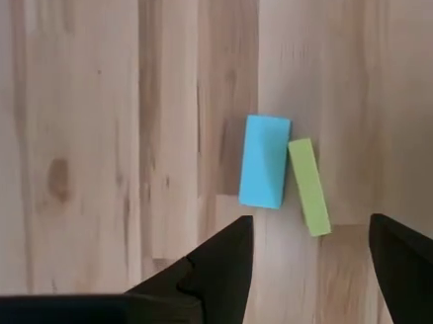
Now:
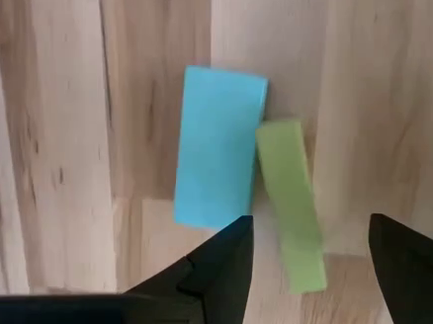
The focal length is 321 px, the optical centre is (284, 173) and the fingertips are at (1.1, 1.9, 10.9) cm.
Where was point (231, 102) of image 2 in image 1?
[272, 132]
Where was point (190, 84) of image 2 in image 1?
[249, 125]
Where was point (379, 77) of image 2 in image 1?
[353, 114]
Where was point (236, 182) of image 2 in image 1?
[274, 180]
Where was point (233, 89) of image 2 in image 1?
[273, 125]
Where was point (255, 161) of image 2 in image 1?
[286, 164]
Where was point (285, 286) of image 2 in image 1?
[306, 233]
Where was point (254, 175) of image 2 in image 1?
[285, 174]
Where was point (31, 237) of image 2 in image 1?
[145, 222]
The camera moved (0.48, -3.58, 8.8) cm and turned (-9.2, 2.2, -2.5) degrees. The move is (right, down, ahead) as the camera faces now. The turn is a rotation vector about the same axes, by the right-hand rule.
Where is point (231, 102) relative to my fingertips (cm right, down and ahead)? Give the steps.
Same point in image 1: (272, 132)
Lens distortion: small
With the camera's turn undone = (272, 132) rotated by (9.2, -2.2, 2.5) degrees = (262, 77)
Parallax in x = 262 - 231 = 31 px
Pixels from centre = 262 - 284 = -22 px
Depth = (focal length * move right - pixels from centre * move ahead) / parallax = (321 * 0.48 - (-22) * 8.8) / 31 = (154.08 - (-193.6)) / 31 = 347.68 / 31 = 11.2 cm
Right of the camera = (x - centre x) * depth / focal length = (231 - 284) * 11.2 / 321 = -1.8 cm
Down from the camera = (y - centre y) * depth / focal length = (102 - 173) * 11.2 / 321 = -2.5 cm
From the fingertips = (right, down, depth) - fingertips = (-1.8, -2.5, 11.2) - (1.1, 1.9, 10.9) = (-2.9, -4.4, 0.3) cm
Between the fingers? no
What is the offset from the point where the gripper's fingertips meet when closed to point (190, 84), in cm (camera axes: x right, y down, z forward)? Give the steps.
Same point in image 1: (249, 125)
Lens distortion: small
With the camera's turn undone = (249, 125) rotated by (9.2, -2.2, 2.5) degrees = (238, 68)
Parallax in x = 238 - 190 = 48 px
Pixels from centre = 238 - 284 = -46 px
Depth = (focal length * move right - pixels from centre * move ahead) / parallax = (321 * 0.48 - (-46) * 8.8) / 48 = (154.08 - (-404.8)) / 48 = 558.88 / 48 = 11.6 cm
Right of the camera = (x - centre x) * depth / focal length = (190 - 284) * 11.6 / 321 = -3.4 cm
Down from the camera = (y - centre y) * depth / focal length = (84 - 173) * 11.6 / 321 = -3.2 cm
From the fingertips = (right, down, depth) - fingertips = (-3.4, -3.2, 11.6) - (1.1, 1.9, 10.9) = (-4.5, -5.1, 0.7) cm
Between the fingers? no
